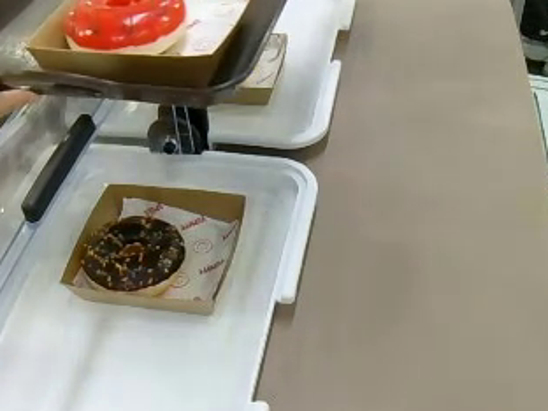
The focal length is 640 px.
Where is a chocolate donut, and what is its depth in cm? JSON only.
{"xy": [134, 257], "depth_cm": 54.7}
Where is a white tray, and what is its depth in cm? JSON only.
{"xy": [294, 122], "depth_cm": 71.0}
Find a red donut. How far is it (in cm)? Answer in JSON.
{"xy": [127, 16], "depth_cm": 47.3}
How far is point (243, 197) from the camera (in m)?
0.596
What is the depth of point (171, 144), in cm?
62.7
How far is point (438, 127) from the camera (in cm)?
73.1
